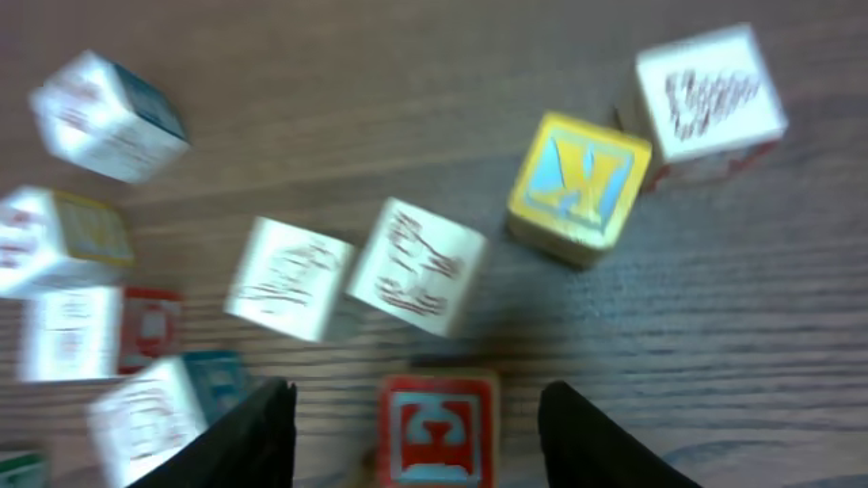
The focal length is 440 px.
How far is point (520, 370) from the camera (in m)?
0.138
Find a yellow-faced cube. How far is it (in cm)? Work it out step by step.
Pixel: (581, 186)
Edge pixels: (522, 166), (630, 211)
Span in pixels = sqrt((630 - 522)^2 + (211 - 166)^2) = 117 px
Physical span ≈ 3.0 cm
Distance from the camera = focal length * physical span / span in pixels = 440 * 3.0 / 117 = 11.3 cm
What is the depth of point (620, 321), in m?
0.135
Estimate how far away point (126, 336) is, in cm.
14.2
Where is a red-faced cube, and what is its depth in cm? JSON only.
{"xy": [437, 433], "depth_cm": 11.1}
